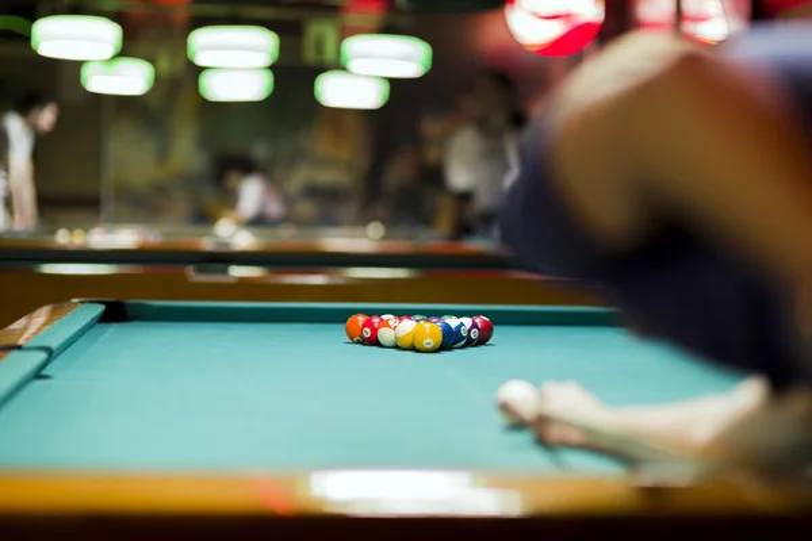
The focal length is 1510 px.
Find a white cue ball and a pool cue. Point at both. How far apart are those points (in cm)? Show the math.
White cue ball: pixel (517, 402), depth ≈ 179.0 cm
Pool cue: pixel (636, 451), depth ≈ 171.3 cm
Difference across the image ≈ 13.8 cm
Depth difference = 179.0 - 171.3 = 7.7 cm
Distance = sqrt(difference across the image^2 + depth difference^2) = sqrt(13.8^2 + 7.7^2) = 15.8 cm
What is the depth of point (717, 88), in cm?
159.8
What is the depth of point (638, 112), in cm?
160.8
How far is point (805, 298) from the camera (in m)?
1.60
